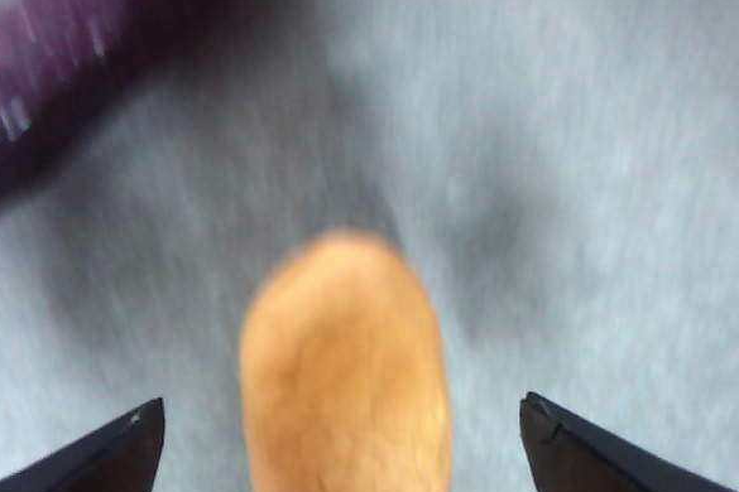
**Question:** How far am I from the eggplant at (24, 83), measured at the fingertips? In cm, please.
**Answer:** 12.8

